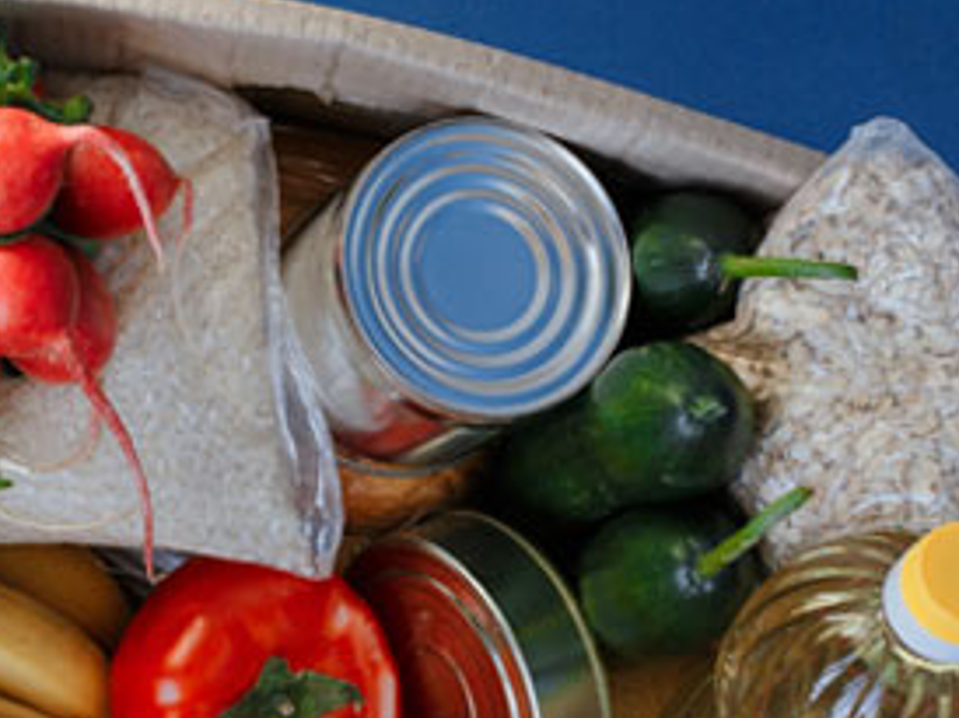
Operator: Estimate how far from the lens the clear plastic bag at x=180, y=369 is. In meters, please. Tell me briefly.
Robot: Roughly 0.552 metres.
